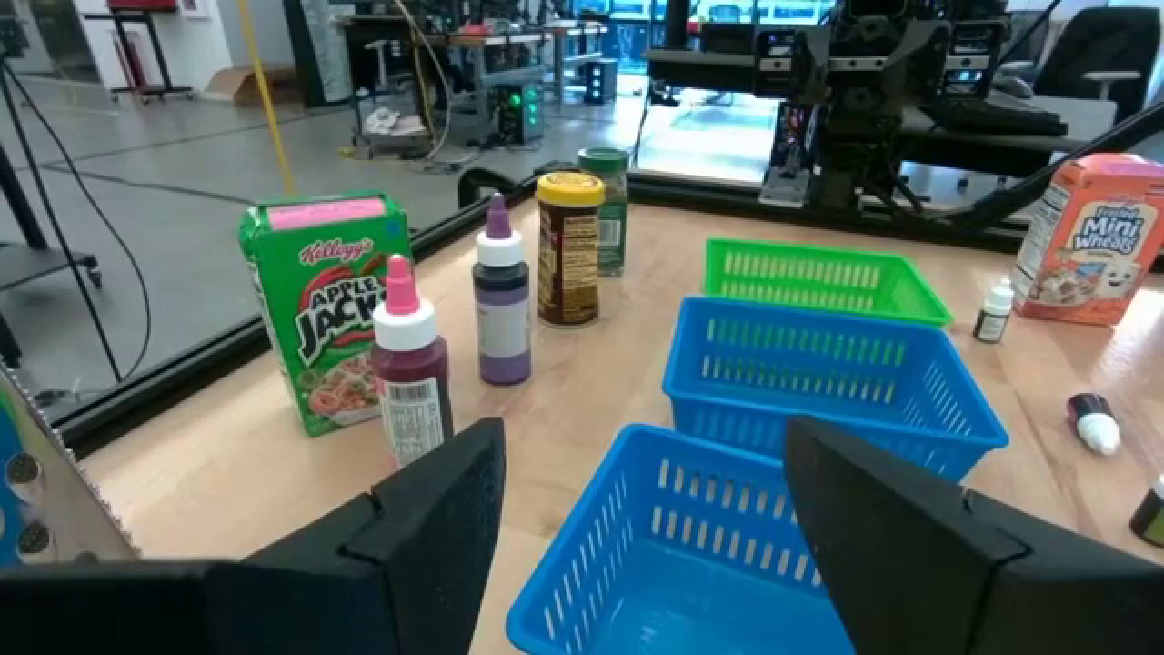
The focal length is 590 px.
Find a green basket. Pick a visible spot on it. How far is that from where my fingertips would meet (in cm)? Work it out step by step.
Where the fingertips would meet: pixel (641, 436), depth ≈ 11.0 cm
Green basket: pixel (862, 282), depth ≈ 45.5 cm
Forward = object depth - fingertip depth = 45.5 - 11.0 = 34.5 cm
Right of the fingertips ≈ 20.4 cm
Down from the fingertips ≈ -5.8 cm
Straight-line distance = √(forward² + right² + down²) = √(34.5² + 20.4² + (-5.8)²) = 40.5 cm
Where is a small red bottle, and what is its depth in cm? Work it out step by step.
Pixel: (410, 352)
Edge pixels: (374, 365), (446, 352)
Size in the image = √((446 - 374)² + (365 - 352)²) = 73 px
Real size ≈ 3.2 cm
Depth = focal length · real size / size in the image = 590 · 3.2 / 73 = 25.9 cm
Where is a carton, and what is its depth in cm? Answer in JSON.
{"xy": [321, 242], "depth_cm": 29.2}
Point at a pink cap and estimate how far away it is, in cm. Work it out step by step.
Pixel: (402, 302)
Edge pixels: (402, 257), (402, 313)
Size in the image = 313 - 257 = 56 px
Real size ≈ 2.5 cm
Depth = focal length · real size / size in the image = 590 · 2.5 / 56 = 26.3 cm
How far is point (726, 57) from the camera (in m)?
1.070
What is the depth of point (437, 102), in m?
4.713
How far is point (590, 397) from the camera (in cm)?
37.4
